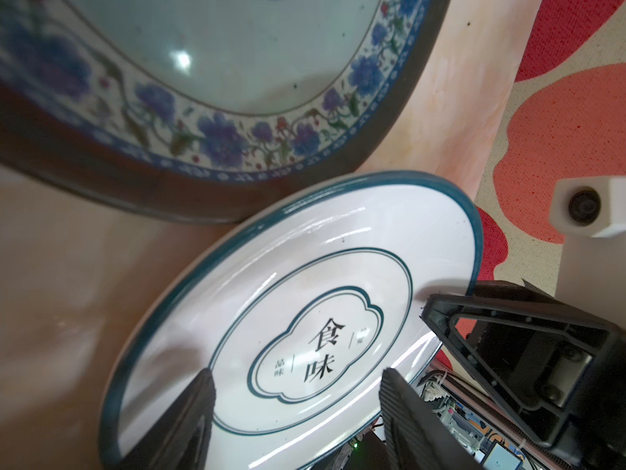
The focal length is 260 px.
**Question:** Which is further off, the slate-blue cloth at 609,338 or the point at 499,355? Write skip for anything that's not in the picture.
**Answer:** skip

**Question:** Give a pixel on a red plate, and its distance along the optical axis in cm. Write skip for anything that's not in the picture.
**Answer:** skip

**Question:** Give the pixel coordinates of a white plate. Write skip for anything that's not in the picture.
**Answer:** 295,285

